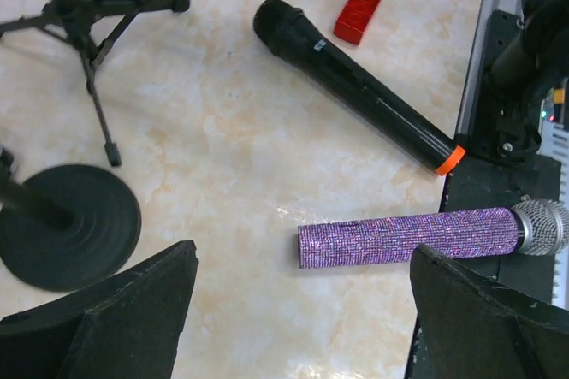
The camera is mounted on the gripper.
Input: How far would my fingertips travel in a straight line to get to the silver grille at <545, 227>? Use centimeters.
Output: 25.5 cm
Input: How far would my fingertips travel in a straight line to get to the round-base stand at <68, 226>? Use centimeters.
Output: 23.5 cm
